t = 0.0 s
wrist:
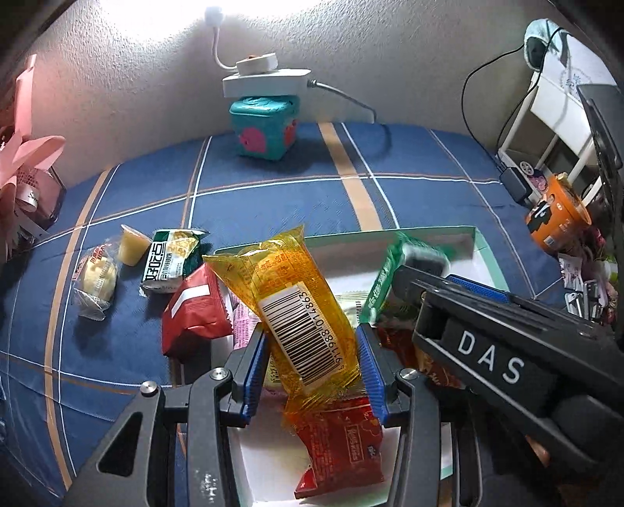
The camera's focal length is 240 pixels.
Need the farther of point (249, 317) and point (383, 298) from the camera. Point (249, 317).
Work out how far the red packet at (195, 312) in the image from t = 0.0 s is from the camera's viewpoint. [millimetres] Around 151 millimetres.
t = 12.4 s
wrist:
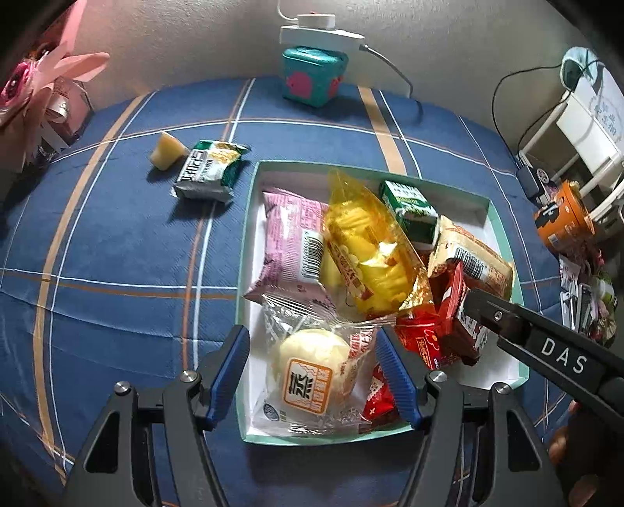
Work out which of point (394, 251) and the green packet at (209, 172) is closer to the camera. Point (394, 251).
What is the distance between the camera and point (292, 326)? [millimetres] Around 138 millimetres.
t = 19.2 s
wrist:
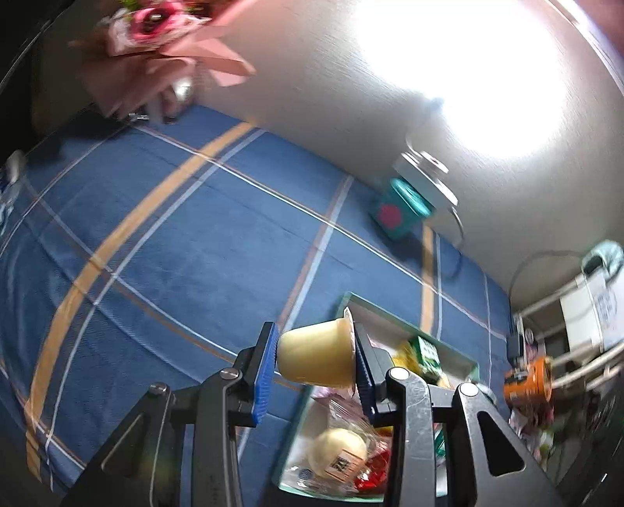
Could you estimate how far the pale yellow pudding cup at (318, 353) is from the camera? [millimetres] Around 106 millimetres.
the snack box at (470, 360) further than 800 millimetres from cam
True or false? False.
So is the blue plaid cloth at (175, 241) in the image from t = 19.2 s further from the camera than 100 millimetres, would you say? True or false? True.
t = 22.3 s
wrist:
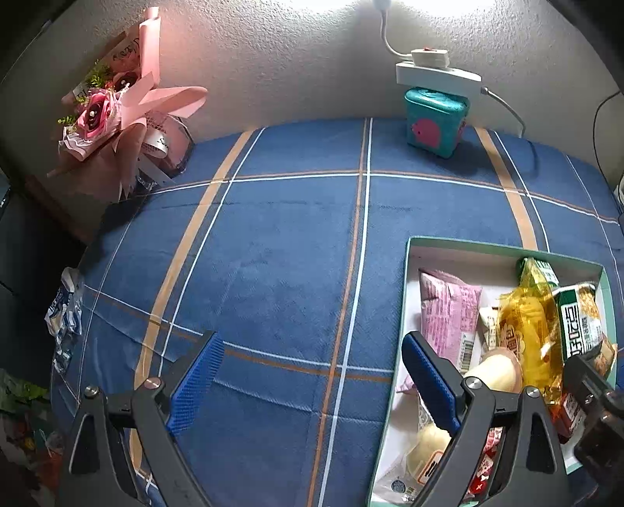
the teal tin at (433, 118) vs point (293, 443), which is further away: The teal tin at (433, 118).
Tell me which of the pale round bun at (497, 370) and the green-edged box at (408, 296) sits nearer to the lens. The pale round bun.
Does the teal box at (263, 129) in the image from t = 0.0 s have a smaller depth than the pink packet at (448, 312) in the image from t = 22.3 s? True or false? False.
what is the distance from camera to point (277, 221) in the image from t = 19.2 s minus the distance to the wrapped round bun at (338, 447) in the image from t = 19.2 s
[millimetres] Around 153 millimetres.
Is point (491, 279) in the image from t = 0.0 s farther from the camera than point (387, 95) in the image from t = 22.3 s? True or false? False.
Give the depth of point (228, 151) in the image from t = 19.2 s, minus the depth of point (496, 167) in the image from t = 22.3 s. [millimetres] 103 millimetres.
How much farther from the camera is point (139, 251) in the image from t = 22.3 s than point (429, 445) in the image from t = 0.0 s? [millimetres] 280 millimetres.
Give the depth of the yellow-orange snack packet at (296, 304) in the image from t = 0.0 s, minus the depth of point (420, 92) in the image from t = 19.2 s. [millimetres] -173 millimetres.
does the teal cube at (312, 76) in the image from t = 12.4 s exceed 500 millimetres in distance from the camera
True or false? False.
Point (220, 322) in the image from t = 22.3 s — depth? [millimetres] Around 233 millimetres.
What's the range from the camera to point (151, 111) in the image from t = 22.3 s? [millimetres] Around 231 millimetres.
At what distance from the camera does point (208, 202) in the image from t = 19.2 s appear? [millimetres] Around 293 millimetres.
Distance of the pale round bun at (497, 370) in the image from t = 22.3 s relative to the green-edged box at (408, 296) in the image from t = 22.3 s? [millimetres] Around 103 millimetres.
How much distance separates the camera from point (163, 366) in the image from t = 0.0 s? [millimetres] Around 175 millimetres.
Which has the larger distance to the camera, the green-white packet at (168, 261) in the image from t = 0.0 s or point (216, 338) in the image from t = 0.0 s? The green-white packet at (168, 261) in the image from t = 0.0 s.
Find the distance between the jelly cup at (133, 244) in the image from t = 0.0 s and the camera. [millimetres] Around 207 millimetres.
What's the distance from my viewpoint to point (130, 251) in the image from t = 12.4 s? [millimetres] Around 187 millimetres.
